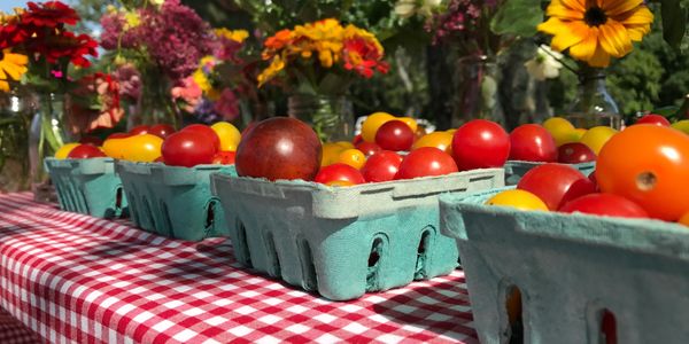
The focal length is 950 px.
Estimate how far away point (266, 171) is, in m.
0.510
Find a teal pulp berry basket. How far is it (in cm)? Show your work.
Position in the image: (345, 231)
Endpoints: (230, 231), (501, 185)
Size in the image = sqrt((501 - 230)**2 + (231 - 185)**2) = 275 px
True size ~ 14.5 cm
Distance = focal length * true size / size in the image = 950 * 14.5 / 275 = 50.1 cm
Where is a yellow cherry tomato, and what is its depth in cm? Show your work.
Position in the image: (518, 200)
Endpoints: (488, 200), (547, 205)
Size in the image = sqrt((547 - 488)**2 + (205 - 200)**2) = 59 px
True size ~ 2.5 cm
Distance = focal length * true size / size in the image = 950 * 2.5 / 59 = 40.3 cm
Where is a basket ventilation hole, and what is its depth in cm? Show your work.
Position in the image: (423, 256)
Endpoints: (418, 279), (426, 231)
Size in the image = sqrt((426 - 418)**2 + (279 - 231)**2) = 49 px
True size ~ 2.7 cm
Distance = focal length * true size / size in the image = 950 * 2.7 / 49 = 52.3 cm
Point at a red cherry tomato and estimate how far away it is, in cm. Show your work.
Position in the image: (605, 206)
Endpoints: (563, 205), (648, 213)
Size in the image = sqrt((648 - 563)**2 + (213 - 205)**2) = 85 px
True size ~ 3.4 cm
Distance = focal length * true size / size in the image = 950 * 3.4 / 85 = 38.0 cm
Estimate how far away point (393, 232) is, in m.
0.497
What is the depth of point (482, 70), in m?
0.780
